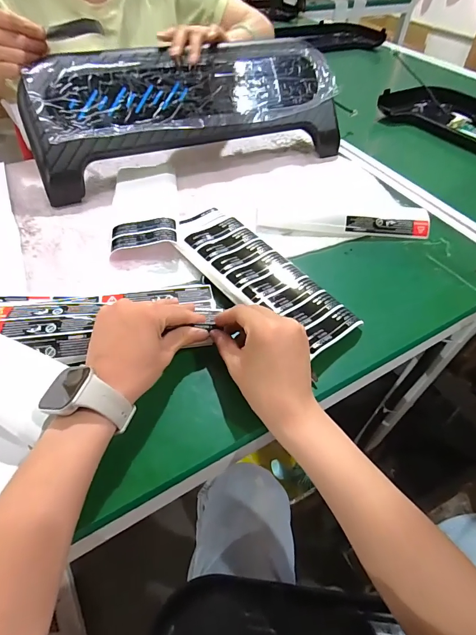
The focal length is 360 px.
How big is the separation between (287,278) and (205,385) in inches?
6.16

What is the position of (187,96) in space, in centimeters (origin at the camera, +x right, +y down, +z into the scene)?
(-7.3, -32.1, 53.4)

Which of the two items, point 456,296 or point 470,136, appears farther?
point 470,136

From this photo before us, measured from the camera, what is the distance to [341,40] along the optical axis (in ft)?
3.945

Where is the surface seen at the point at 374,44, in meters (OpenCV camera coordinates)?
(0.428, -0.858, 1.150)

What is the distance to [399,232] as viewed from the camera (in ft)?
1.695

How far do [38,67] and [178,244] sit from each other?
29.7cm

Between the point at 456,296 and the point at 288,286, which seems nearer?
the point at 288,286

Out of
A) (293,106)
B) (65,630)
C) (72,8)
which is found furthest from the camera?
(65,630)

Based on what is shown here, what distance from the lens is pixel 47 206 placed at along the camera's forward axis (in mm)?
526

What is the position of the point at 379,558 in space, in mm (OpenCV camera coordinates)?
(105, 179, 266)

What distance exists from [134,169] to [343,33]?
104.3 cm

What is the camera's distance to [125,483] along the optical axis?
0.960 feet

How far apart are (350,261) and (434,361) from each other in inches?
9.56

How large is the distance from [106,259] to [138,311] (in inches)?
6.98

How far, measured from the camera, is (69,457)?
252mm

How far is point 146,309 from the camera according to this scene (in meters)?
0.307

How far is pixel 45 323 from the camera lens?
0.362 meters

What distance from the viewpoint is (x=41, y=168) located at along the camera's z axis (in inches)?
19.37

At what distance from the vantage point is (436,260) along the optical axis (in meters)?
0.483

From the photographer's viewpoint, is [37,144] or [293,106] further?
[293,106]

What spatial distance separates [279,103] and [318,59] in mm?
92

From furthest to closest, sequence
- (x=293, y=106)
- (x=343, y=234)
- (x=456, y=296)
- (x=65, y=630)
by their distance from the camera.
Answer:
1. (x=65, y=630)
2. (x=293, y=106)
3. (x=343, y=234)
4. (x=456, y=296)
